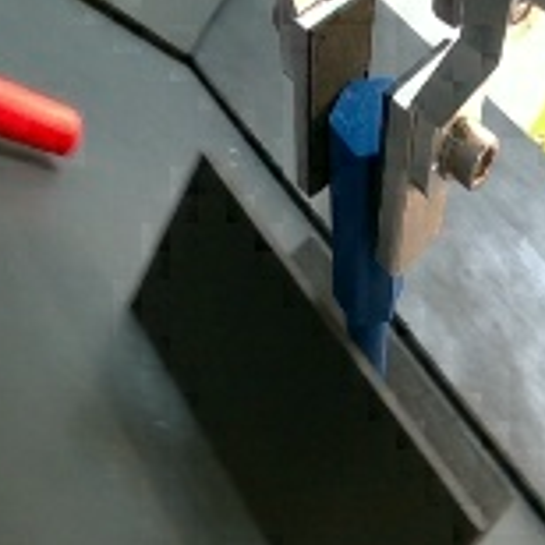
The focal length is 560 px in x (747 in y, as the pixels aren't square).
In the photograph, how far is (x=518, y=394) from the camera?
35.3 cm

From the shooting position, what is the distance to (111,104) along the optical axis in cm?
32.1

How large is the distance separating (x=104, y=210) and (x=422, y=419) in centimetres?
14.1

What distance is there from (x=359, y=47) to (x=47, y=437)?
10.4cm

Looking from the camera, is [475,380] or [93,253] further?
[475,380]

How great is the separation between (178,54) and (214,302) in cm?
37.4

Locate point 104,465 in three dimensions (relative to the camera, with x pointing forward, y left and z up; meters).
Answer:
(0.140, 0.041, -0.036)

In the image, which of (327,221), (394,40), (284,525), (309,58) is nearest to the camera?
(309,58)

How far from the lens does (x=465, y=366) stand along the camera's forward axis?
366 mm

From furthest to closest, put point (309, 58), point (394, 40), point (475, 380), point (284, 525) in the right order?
1. point (394, 40)
2. point (475, 380)
3. point (284, 525)
4. point (309, 58)

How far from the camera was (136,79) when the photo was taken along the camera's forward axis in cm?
38.8

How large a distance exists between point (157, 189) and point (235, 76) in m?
0.251

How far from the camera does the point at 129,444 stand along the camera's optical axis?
5.94 inches

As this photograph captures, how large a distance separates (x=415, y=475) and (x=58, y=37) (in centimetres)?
29.7

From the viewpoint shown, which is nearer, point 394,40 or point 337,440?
point 337,440

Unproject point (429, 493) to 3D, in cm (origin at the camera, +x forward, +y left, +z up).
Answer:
(13.1, -3.9, -4.1)

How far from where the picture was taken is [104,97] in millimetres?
324

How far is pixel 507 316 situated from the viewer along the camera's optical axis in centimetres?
38.1

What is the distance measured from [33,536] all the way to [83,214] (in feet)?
0.394

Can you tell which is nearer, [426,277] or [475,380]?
[475,380]

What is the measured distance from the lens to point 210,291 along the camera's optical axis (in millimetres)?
176

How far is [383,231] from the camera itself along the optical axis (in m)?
0.131

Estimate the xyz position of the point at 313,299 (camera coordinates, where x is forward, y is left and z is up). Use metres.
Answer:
(0.156, -0.012, -0.006)
